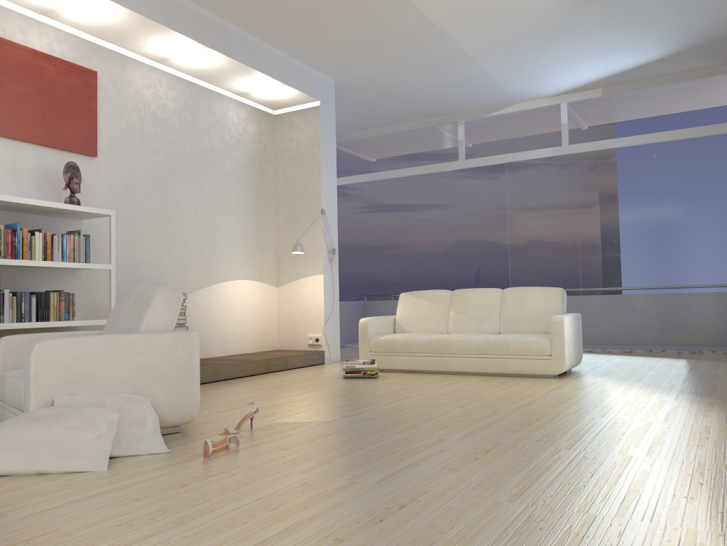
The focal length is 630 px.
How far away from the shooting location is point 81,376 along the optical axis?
124 inches

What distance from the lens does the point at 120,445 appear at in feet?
10.0

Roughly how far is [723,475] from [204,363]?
15.6ft

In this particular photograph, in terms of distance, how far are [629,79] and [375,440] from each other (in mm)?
6938

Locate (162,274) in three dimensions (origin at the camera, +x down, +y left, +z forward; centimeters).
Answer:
(2, 205, 640)

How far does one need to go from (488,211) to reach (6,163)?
37.4 ft

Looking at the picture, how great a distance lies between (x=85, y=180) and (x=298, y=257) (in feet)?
9.33

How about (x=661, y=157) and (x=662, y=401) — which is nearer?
(x=662, y=401)

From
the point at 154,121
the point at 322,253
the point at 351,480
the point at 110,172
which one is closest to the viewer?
the point at 351,480

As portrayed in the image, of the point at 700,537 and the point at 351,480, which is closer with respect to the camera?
the point at 700,537

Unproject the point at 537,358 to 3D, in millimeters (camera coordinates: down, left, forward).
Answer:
(786, -1595, 5784)

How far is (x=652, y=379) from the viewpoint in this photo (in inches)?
215

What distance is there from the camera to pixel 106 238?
5.85 metres

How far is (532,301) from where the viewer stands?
6.44 m

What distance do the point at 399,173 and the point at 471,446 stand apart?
7410mm

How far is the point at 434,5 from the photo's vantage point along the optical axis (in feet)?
20.0

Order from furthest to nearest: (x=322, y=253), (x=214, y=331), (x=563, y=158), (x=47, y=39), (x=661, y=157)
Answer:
(x=563, y=158)
(x=661, y=157)
(x=322, y=253)
(x=214, y=331)
(x=47, y=39)

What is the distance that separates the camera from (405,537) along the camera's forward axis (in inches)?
75.1

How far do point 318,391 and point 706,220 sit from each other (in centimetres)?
566

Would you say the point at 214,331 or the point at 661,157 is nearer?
the point at 214,331

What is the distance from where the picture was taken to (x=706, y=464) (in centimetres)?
267

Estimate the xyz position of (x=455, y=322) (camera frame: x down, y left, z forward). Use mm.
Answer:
(532, -991, 6786)

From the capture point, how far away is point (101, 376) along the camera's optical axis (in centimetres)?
322
